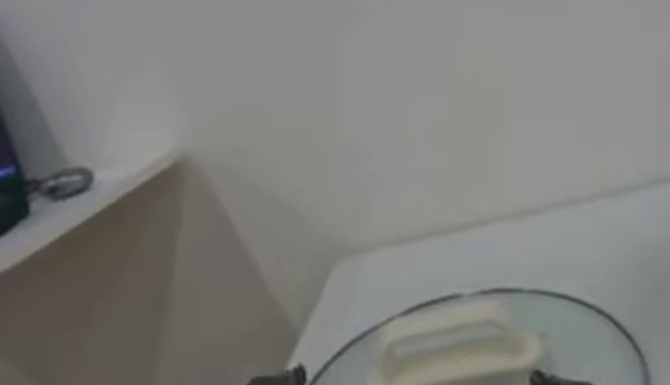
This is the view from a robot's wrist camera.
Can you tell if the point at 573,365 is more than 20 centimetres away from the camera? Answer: Yep
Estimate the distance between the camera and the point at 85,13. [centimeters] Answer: 75.4 centimetres
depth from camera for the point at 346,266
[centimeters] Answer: 73.8 centimetres
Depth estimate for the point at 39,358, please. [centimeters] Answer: 95.9 centimetres
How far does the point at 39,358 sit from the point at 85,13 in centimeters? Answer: 55.7 centimetres
